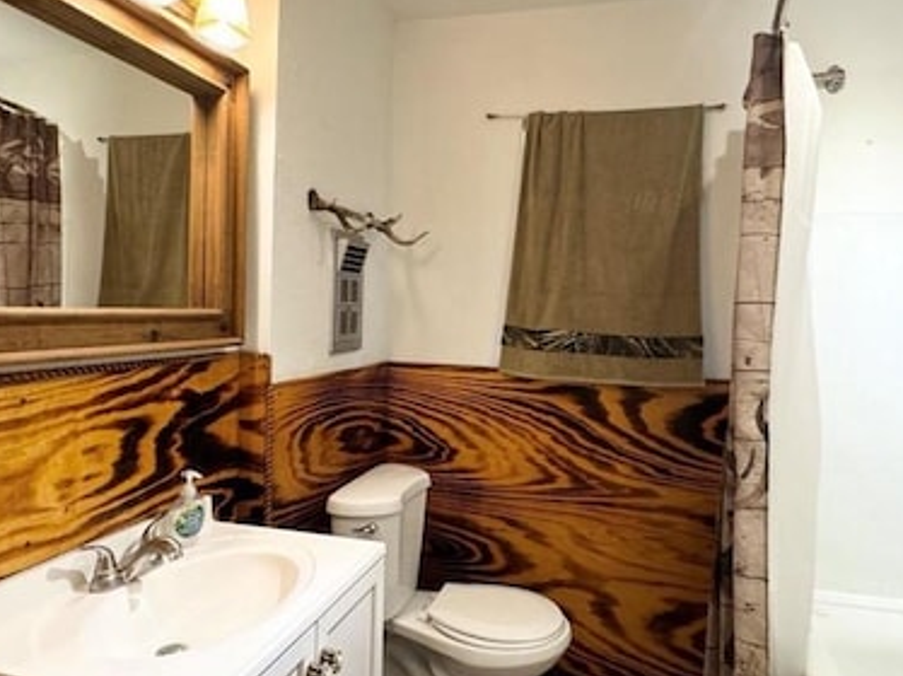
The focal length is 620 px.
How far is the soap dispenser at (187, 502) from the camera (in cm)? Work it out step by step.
Edge pixels: (200, 472), (169, 537)
Actual size ≈ 14.7 cm
Apparent size = √((200 − 169)² + (537 − 472)²) = 72 px
Depth = focal length × actual size / apparent size = 620 × 14.7 / 72 = 126.6 cm
